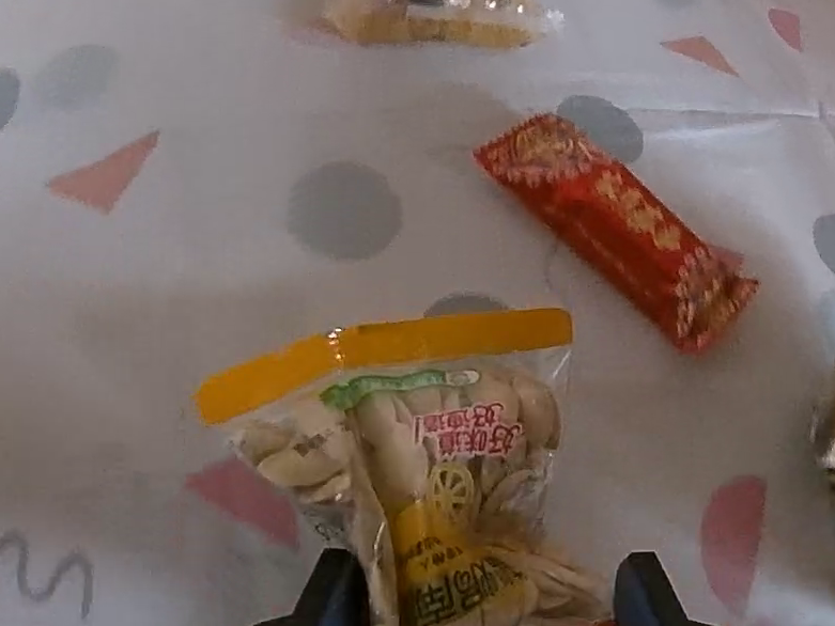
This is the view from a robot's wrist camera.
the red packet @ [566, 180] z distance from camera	17 cm
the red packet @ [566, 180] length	8 cm
